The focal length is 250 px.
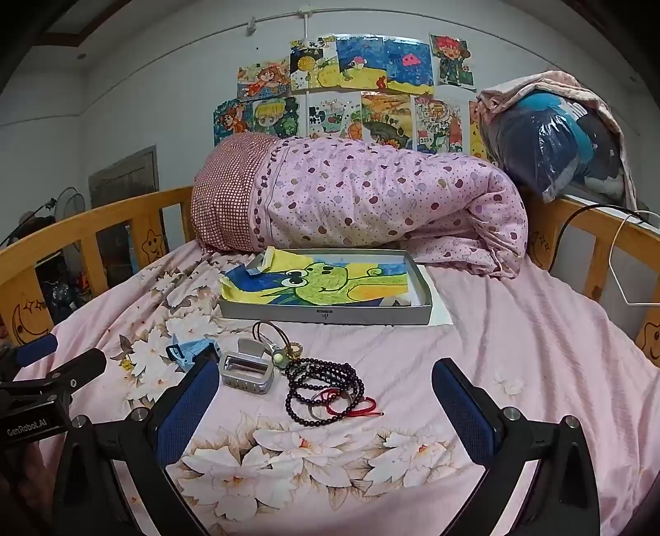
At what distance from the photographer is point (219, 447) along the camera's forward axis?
0.19 meters

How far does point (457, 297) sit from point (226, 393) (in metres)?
0.40

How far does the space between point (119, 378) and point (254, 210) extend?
19.01 inches

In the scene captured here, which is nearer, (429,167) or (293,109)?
(429,167)

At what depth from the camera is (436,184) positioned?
0.47 meters

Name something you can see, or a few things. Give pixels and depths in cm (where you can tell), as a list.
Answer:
- silver ring [326, 402]
- white hanger [610, 258]
- charm [280, 358]: 30.1 cm

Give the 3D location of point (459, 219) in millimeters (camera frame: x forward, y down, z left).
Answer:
(548, -168, -331)

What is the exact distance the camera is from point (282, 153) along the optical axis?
64.3cm

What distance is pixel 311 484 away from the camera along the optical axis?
0.16 metres

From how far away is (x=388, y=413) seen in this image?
23.0cm

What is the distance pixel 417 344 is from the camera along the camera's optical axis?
32.8cm

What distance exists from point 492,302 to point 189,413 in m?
0.47

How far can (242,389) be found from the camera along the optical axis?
262 millimetres

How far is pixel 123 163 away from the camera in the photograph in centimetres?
121.6

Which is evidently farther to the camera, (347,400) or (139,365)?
(139,365)

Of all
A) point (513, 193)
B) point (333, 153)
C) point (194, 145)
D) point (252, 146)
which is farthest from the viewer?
point (194, 145)

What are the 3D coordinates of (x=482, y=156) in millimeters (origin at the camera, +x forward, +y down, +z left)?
(1042, -704, -843)

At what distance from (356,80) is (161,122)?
47.34 inches
